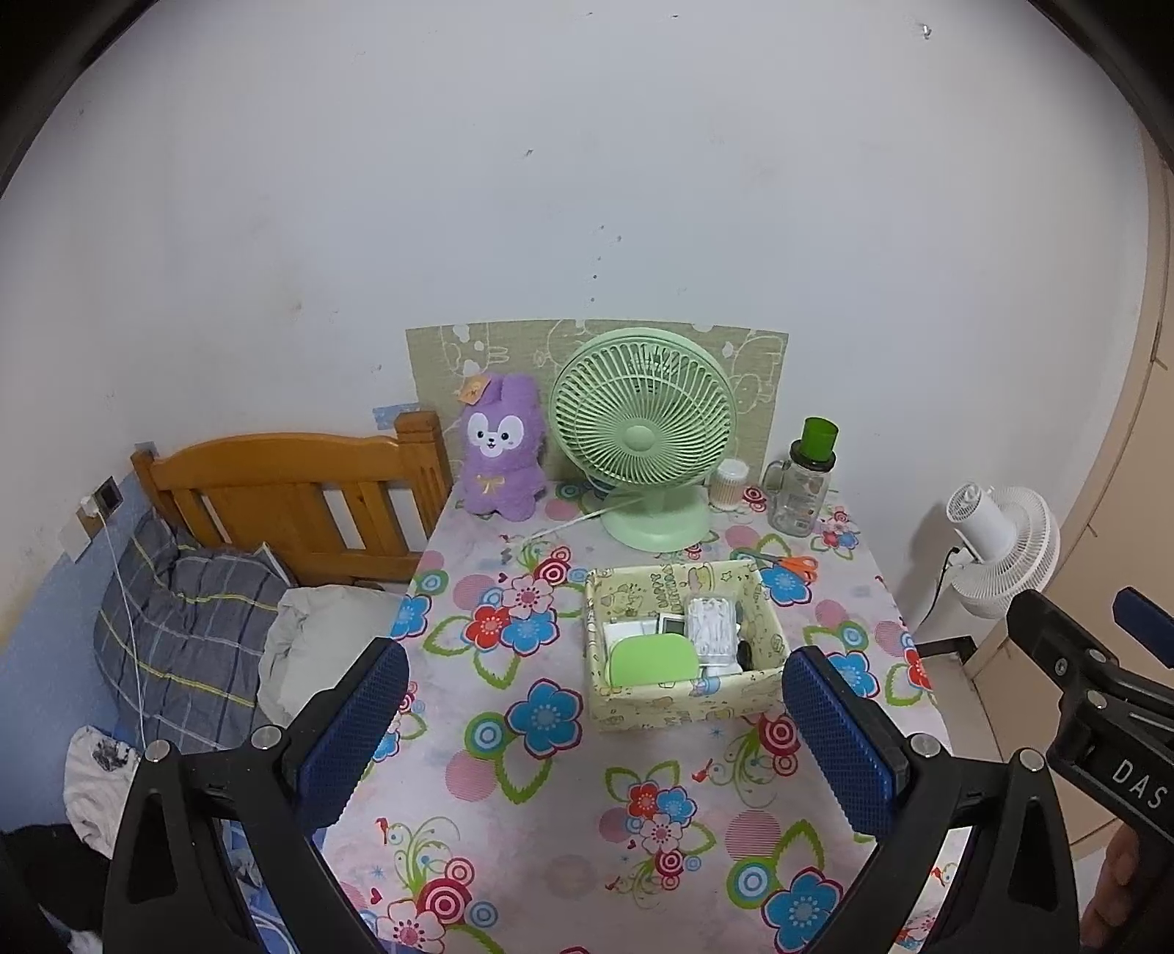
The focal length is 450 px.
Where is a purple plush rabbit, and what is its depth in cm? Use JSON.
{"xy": [503, 478], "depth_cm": 67.1}
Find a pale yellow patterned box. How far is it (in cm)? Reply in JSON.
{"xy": [629, 591], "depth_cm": 51.0}
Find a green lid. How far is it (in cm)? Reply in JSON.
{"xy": [817, 442], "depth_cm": 57.7}
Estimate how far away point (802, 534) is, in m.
0.667
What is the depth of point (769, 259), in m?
0.542
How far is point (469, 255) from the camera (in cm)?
55.5
